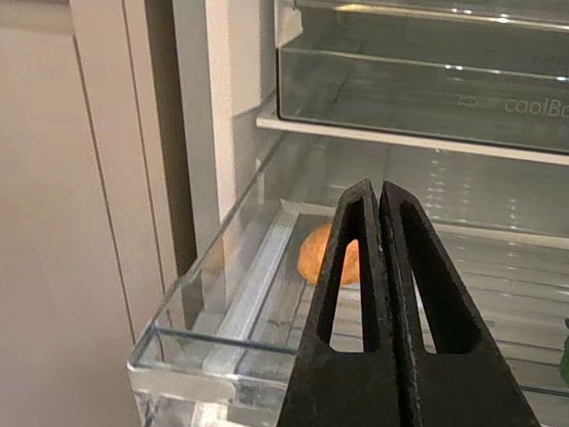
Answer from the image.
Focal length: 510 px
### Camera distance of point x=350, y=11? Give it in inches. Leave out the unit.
16.3

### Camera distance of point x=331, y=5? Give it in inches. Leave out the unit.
16.4

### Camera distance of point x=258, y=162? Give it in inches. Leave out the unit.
20.1

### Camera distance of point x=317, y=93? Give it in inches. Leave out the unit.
18.1

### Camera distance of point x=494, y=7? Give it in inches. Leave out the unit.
14.9

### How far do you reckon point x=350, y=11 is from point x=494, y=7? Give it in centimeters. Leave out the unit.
11.4

